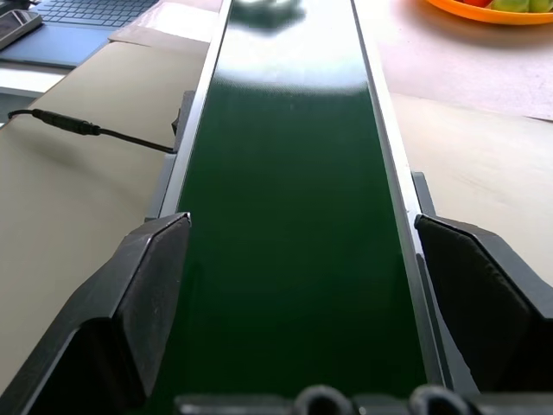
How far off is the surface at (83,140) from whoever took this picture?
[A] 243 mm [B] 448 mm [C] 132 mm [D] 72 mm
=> A
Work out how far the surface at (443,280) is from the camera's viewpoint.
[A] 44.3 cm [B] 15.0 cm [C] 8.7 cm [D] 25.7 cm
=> C
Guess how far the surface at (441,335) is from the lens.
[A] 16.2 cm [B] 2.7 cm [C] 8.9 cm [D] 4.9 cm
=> C
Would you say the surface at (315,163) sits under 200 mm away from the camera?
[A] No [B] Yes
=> B
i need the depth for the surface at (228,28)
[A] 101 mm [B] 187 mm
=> B
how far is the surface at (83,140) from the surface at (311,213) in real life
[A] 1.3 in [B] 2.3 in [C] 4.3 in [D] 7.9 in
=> D
